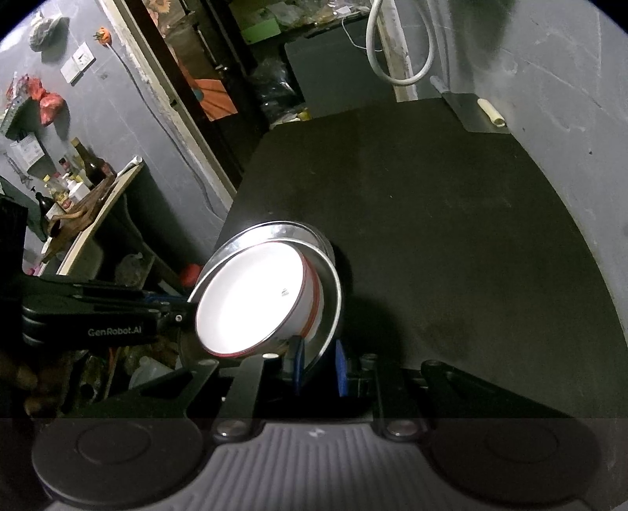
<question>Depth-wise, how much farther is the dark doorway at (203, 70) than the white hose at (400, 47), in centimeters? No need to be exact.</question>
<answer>67 cm.</answer>
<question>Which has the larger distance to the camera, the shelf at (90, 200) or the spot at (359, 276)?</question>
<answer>The shelf at (90, 200).</answer>
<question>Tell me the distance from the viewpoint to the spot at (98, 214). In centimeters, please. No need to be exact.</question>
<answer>76 cm.</answer>
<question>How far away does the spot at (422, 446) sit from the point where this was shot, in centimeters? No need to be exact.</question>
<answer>5 cm.</answer>
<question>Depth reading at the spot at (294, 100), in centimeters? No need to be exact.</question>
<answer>153 cm.</answer>
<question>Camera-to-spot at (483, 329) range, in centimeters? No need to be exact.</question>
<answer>23 cm.</answer>
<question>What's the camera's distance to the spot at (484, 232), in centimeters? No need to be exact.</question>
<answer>28 cm.</answer>
